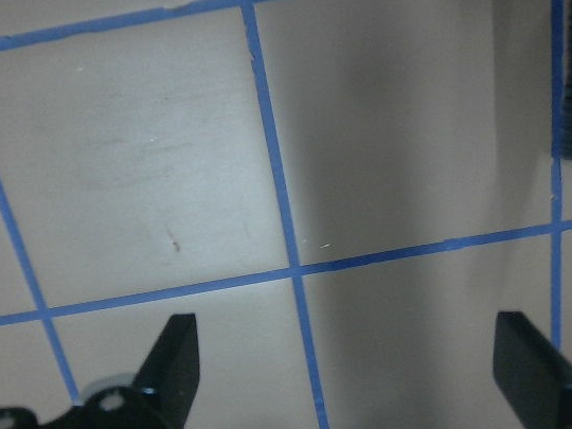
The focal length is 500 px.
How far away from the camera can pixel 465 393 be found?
0.500 meters

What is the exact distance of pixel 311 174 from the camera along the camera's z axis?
42.4 centimetres

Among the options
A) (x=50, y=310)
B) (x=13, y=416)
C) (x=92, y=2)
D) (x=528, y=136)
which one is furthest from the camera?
(x=50, y=310)

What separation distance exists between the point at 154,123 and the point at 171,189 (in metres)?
0.057

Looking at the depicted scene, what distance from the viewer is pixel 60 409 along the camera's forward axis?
512 mm

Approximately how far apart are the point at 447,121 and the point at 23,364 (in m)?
0.456

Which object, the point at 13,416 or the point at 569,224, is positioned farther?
the point at 569,224

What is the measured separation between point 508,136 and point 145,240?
1.076ft

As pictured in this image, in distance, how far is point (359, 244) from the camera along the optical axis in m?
0.446

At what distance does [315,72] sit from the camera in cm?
39.5

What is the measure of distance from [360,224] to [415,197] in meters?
0.054

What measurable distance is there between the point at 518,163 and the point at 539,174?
0.88 inches

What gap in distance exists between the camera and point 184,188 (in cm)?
43.0

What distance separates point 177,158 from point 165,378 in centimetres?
32.8

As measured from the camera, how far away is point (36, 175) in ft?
1.407

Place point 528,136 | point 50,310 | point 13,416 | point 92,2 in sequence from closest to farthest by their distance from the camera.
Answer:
point 13,416
point 92,2
point 528,136
point 50,310

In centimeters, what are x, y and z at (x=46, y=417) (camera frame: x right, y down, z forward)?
(-24.1, 20.5, 51.6)

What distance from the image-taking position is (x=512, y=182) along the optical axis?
424 millimetres

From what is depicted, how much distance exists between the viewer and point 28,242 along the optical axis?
450 millimetres

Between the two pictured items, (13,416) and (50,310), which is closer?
(13,416)

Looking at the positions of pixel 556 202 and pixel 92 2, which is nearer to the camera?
pixel 92 2

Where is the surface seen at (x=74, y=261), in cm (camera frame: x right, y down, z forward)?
(-18.9, 4.2, 45.6)

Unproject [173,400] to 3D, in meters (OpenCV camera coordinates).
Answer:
(-0.026, 0.043, 0.116)
